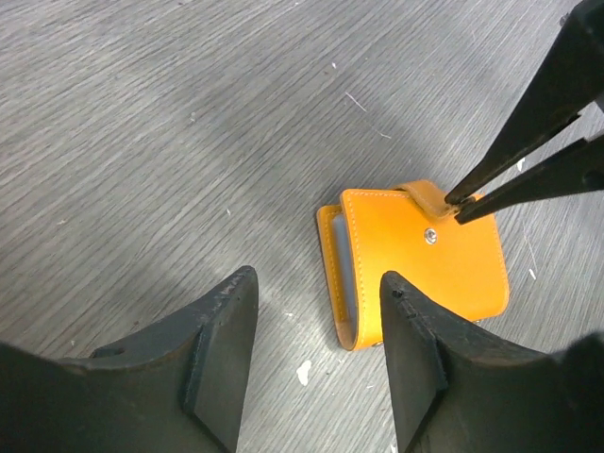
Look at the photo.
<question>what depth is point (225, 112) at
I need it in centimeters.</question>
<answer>Point (225, 112) sits about 20.2 cm away.</answer>
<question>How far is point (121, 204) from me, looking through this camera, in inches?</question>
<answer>I'd say 6.8 in.</answer>
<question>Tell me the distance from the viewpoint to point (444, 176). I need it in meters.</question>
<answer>I'd say 0.259 m.</answer>
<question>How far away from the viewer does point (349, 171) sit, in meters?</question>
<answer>0.227 m, roughly.</answer>
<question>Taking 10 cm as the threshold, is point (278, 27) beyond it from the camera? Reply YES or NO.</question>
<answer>YES</answer>
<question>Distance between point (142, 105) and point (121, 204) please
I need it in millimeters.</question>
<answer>Roughly 47 mm.</answer>
